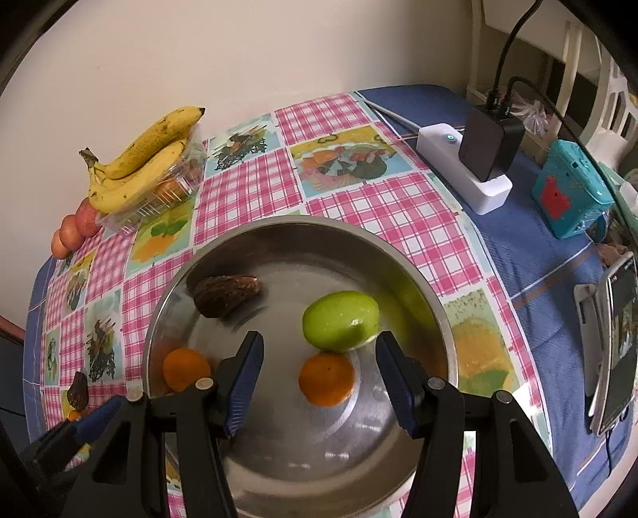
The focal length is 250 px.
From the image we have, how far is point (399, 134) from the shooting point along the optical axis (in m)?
0.267

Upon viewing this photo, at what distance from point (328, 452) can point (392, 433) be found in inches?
1.89

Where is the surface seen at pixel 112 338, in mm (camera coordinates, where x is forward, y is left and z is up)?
(218, 257, -81)

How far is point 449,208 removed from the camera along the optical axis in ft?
0.637

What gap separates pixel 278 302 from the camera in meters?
0.199

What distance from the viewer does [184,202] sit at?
0.285 meters

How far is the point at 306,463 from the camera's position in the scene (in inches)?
5.55

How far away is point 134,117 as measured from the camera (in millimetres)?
268

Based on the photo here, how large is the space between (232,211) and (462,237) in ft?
0.751

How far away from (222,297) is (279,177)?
0.151 metres

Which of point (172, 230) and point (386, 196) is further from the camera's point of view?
point (172, 230)

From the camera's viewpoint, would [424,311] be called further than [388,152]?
No

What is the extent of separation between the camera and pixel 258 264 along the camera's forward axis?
0.208 meters

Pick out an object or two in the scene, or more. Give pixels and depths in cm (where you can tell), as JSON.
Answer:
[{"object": "steel bowl", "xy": [399, 255], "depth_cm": 15.9}, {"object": "phone", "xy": [614, 343]}, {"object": "white power strip", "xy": [463, 171], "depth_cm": 19.2}, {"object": "dark brown fruit", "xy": [223, 296], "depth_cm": 18.4}, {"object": "teal box", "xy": [570, 195]}, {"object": "green fruit", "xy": [340, 321], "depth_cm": 14.9}]

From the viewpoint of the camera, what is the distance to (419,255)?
189 millimetres

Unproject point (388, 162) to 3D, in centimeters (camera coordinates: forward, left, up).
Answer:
(23.6, -7.6, 11.8)

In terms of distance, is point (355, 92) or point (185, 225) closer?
point (185, 225)

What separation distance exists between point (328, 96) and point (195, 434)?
0.450 metres
